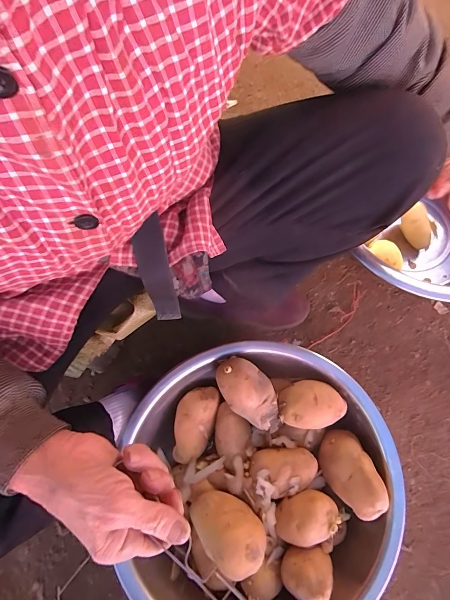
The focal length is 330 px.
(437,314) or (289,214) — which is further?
(437,314)

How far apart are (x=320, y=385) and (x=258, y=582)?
0.905ft

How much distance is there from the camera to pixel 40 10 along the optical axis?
0.143 metres

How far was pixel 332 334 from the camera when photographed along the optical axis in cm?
62.1

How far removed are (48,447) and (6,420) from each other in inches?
1.44

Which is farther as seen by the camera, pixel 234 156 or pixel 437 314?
pixel 437 314

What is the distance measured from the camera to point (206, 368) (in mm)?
520

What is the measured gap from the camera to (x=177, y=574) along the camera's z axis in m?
0.459

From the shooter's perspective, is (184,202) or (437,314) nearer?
(184,202)

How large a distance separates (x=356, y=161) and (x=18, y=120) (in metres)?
0.272

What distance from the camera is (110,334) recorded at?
0.513 metres

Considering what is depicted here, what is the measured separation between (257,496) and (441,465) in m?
0.338

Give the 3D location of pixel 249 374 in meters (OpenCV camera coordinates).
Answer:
(0.038, 0.107, 0.464)

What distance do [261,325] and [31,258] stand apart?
0.425m

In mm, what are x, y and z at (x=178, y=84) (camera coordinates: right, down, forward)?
(-26, -128, 209)

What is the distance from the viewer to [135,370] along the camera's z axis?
24.79 inches

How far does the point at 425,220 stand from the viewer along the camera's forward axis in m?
0.635

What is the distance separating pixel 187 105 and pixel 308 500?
471 mm

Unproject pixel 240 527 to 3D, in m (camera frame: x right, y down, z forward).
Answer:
(0.022, 0.292, 0.411)

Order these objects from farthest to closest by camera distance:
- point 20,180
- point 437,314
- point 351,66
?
point 437,314 > point 351,66 > point 20,180

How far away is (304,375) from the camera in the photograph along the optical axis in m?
0.528

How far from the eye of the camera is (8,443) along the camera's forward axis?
0.253m

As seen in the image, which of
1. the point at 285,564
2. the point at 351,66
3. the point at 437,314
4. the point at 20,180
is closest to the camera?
the point at 20,180
